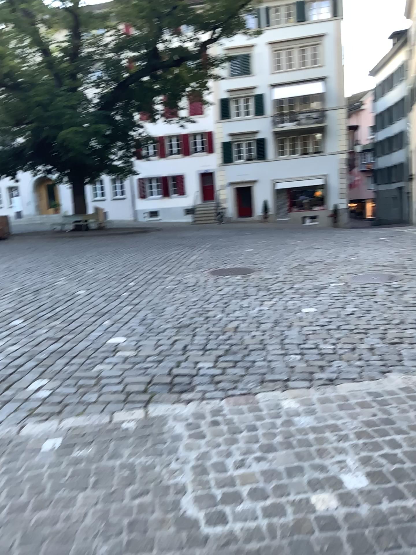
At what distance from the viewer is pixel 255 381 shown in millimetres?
3236

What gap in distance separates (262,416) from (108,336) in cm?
219

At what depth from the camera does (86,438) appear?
2.55 metres

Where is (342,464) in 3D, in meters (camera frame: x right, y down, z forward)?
(0.64, 0.91, 2.17)

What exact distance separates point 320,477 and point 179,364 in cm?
174

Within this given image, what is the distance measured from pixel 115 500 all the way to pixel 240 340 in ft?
7.59

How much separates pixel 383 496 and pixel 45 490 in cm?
148

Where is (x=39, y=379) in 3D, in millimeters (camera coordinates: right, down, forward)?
(-1266, 813, 3465)

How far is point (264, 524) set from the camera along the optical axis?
5.92ft

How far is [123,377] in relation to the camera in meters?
3.43

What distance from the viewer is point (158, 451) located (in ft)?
7.79

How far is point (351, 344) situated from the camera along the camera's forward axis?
387 centimetres

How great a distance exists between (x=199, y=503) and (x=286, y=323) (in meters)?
2.81

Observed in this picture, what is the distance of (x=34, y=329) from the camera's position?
4738 millimetres

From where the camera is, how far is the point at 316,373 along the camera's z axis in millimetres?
3322

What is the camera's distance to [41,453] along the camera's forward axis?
2408 millimetres

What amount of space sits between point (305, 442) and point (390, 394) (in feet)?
2.71

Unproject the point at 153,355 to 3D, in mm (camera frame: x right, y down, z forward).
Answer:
(-449, 709, 3879)
